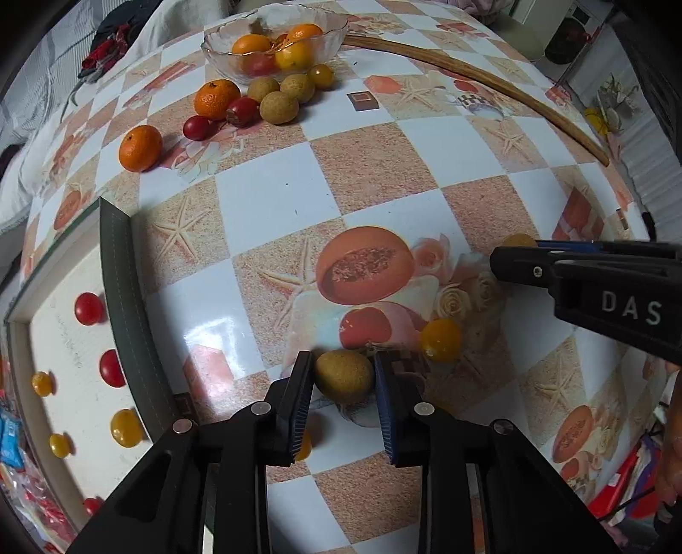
the surface at column 152, row 284 z distance from camera: 13 centimetres.
the surface at column 360, row 507 z distance from camera: 11 centimetres.
the surface at column 352, row 391 z distance from camera: 11 centimetres.
the surface at column 452, row 190 z distance from camera: 15 centimetres.
the surface at column 360, row 401 z distance from camera: 11 centimetres.
the surface at column 452, row 372 z distance from camera: 13 centimetres.
lens-to-surface at column 465, row 84 distance: 18 centimetres.
